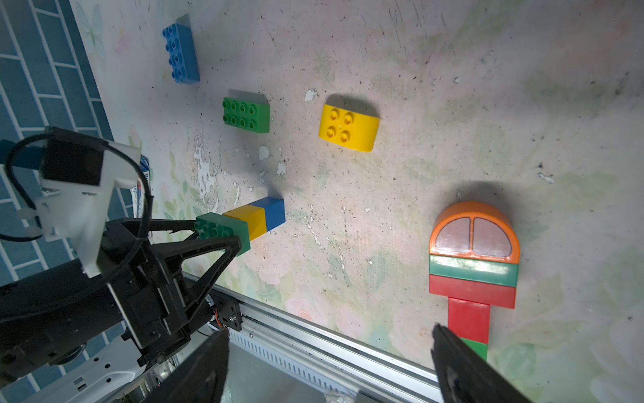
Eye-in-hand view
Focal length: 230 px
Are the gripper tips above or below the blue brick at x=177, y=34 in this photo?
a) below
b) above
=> a
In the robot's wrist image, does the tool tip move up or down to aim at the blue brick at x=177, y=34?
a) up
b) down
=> a
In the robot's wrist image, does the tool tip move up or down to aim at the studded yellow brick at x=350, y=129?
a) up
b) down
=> a
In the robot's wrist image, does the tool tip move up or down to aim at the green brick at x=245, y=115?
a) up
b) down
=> a
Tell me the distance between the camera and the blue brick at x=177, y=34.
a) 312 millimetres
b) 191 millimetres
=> a
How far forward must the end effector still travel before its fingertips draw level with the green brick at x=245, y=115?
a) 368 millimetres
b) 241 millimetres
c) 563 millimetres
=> b
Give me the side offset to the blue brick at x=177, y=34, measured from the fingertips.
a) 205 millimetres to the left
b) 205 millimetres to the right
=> a
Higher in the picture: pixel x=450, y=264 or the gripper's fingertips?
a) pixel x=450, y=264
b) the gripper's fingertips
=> a
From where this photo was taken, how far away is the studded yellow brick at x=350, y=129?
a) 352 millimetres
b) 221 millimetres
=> b
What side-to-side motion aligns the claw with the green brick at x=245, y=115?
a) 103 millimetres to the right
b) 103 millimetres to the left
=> b
